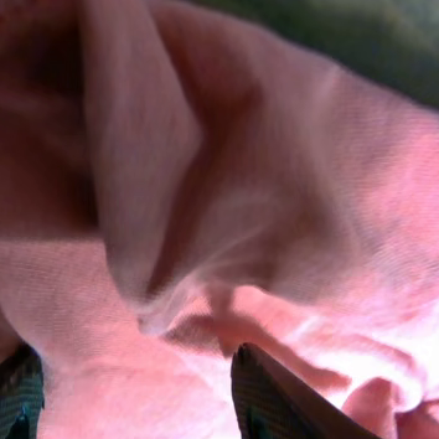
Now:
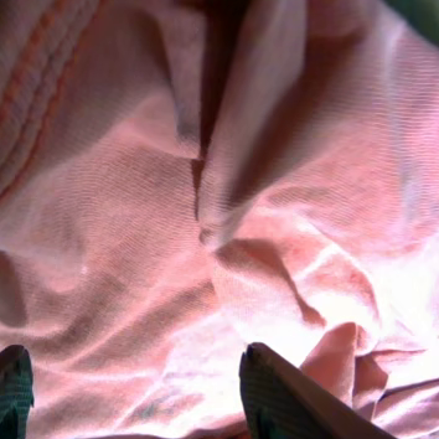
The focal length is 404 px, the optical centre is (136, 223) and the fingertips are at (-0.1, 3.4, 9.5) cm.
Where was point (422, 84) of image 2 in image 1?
[373, 135]
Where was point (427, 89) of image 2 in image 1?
[381, 140]
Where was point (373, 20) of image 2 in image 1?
[274, 75]
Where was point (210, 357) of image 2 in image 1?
[212, 434]
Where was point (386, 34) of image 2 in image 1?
[308, 85]
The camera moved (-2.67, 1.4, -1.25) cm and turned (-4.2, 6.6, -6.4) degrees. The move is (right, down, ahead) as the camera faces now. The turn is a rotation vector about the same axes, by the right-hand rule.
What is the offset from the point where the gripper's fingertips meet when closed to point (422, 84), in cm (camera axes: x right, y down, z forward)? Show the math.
Same point in image 1: (373, 135)
Lens distortion: small
With the camera's turn undone = (373, 135) rotated by (4.2, -6.6, 6.4) degrees = (327, 133)
Parallax in x = 327 - 422 = -95 px
Pixels from centre = 327 - 136 = 191 px
Depth = (focal length · move right - pixels from centre · move ahead) / parallax = (404 · (-2.67) - 191 · (-1.25)) / (-95) = (-1078.68 - (-238.75)) / (-95) = -839.93 / (-95) = 8.8 cm
Right of the camera = (x - centre x) · depth / focal length = (422 - 136) · 8.8 / 404 = 6.2 cm
Down from the camera = (y - centre y) · depth / focal length = (84 - 223) · 8.8 / 404 = -3.0 cm
Offset = (right, down, depth) - fingertips = (6.2, -3.0, 8.8) - (-0.1, 3.4, 9.5) = (6.3, -6.4, -0.7) cm
Would closing now pinch that exact spot? no
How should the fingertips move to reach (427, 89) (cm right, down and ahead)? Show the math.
Same point in image 1: (381, 140)
Lens distortion: small
With the camera's turn undone = (381, 140) rotated by (4.2, -6.6, 6.4) degrees = (333, 139)
Parallax in x = 333 - 427 = -94 px
Pixels from centre = 333 - 136 = 197 px
Depth = (focal length · move right - pixels from centre · move ahead) / parallax = (404 · (-2.67) - 197 · (-1.25)) / (-94) = (-1078.68 - (-246.25)) / (-94) = -832.43 / (-94) = 8.9 cm
Right of the camera = (x - centre x) · depth / focal length = (427 - 136) · 8.9 / 404 = 6.4 cm
Down from the camera = (y - centre y) · depth / focal length = (89 - 223) · 8.9 / 404 = -3.0 cm
Offset = (right, down, depth) - fingertips = (6.4, -3.0, 8.9) - (-0.1, 3.4, 9.5) = (6.5, -6.4, -0.6) cm
Would closing now pinch that exact spot? no
